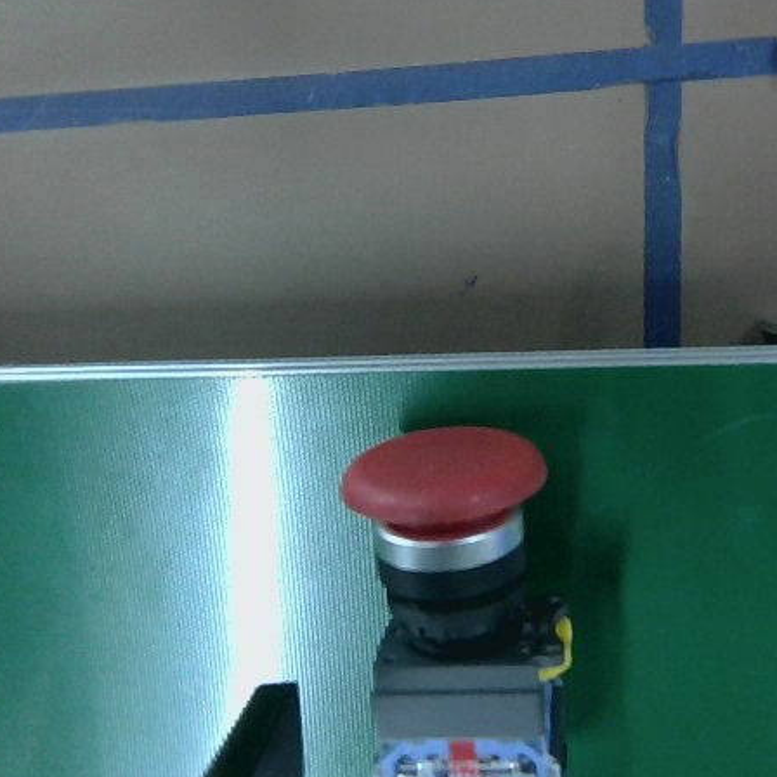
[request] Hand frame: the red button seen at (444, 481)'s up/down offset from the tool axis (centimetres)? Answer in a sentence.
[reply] Jog 4.6 cm up.
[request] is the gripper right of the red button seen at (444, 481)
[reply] Yes.
